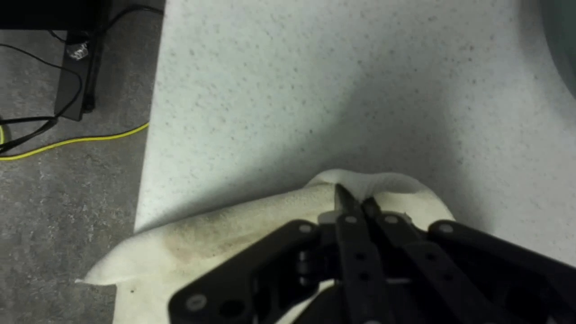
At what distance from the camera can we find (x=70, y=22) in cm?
77.4

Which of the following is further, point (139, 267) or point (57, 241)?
point (57, 241)

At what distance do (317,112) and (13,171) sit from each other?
4.147ft

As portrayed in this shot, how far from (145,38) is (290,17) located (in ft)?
3.082

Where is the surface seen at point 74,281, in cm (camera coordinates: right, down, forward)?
(-81.0, 44.8, 124.5)

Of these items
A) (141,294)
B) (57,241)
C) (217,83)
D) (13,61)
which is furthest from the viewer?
(57,241)

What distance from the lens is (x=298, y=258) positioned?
0.114m

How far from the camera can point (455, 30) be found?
20.1 centimetres

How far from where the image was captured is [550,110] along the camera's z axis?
228mm

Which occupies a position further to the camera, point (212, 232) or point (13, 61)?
point (13, 61)

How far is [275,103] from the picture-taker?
0.670 ft

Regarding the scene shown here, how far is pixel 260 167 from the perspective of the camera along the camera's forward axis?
0.713 ft

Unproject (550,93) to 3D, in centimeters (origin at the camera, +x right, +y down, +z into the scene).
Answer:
(17.7, -4.7, 22.4)

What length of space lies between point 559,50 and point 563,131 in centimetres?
6.4

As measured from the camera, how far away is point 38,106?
1013mm

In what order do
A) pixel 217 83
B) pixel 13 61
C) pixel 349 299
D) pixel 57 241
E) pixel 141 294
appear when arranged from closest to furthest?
1. pixel 349 299
2. pixel 217 83
3. pixel 141 294
4. pixel 13 61
5. pixel 57 241

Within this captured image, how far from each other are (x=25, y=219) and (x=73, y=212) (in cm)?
16.3

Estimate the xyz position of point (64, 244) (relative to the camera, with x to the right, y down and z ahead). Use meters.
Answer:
(-0.807, 0.295, 1.188)

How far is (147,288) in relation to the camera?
21.8 cm

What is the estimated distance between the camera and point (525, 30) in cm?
20.6

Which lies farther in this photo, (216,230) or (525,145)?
(525,145)

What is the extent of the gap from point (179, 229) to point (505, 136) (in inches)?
9.01

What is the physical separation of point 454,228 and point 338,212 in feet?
0.155
